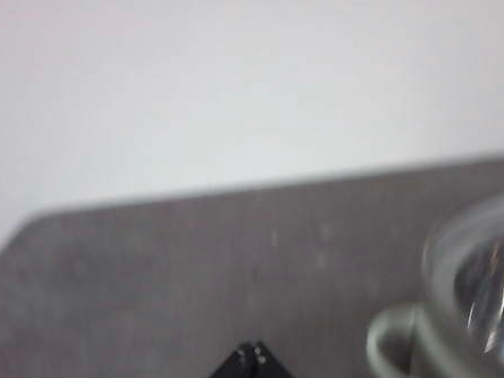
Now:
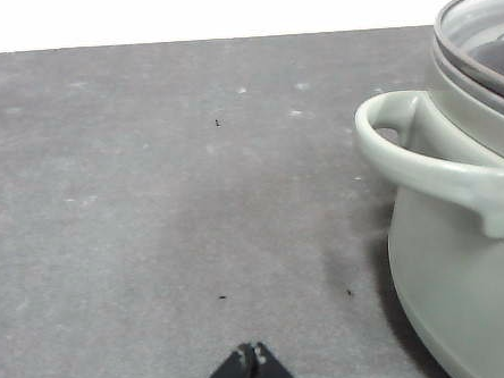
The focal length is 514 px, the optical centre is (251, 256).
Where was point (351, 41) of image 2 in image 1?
[367, 189]
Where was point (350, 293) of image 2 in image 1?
out of view
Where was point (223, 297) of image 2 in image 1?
out of view
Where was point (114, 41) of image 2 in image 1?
[162, 194]
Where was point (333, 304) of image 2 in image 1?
out of view
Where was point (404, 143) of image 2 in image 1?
[407, 351]
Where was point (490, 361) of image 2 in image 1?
out of view
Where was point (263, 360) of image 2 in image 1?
on the gripper
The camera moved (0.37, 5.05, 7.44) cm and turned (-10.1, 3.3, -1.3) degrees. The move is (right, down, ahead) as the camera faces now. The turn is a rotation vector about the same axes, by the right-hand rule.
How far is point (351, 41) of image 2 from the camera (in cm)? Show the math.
Match in image 1: (367, 189)
Lens distortion: small
Without the rotation = (367, 189) rotated by (10.1, -3.3, 1.3) degrees = (343, 97)
Shift in y = 97 - 41 = 56 px
Pixels from centre = 97 - 256 = -159 px
Depth = (focal length * move down - pixels from centre * move ahead) / shift = (514 * 5.05 - (-159) * 7.44) / 56 = (2595.7 - (-1182.96)) / 56 = 3778.66 / 56 = 67.5 cm
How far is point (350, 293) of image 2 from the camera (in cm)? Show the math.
Match in image 1: out of view, so can't triangulate
Depth by eye ≈ 29.7 cm
